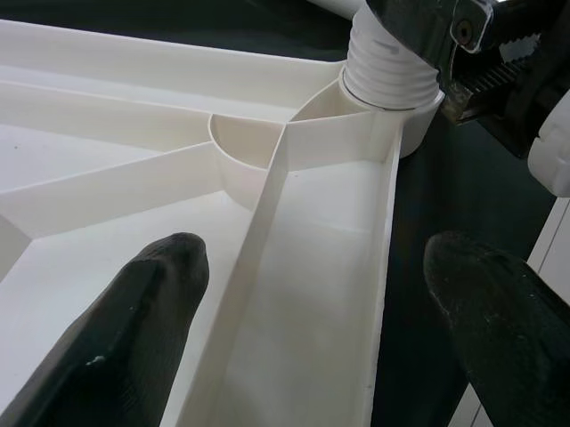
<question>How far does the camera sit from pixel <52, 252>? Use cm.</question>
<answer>18.6</answer>
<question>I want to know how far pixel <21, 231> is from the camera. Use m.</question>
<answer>0.189</answer>
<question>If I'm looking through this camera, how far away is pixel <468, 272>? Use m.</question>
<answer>0.079</answer>
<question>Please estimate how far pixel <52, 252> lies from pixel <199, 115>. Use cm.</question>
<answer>10.3</answer>
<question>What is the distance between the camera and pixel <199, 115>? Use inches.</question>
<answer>7.5</answer>
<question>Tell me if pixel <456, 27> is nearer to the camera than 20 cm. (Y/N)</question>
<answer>Y</answer>
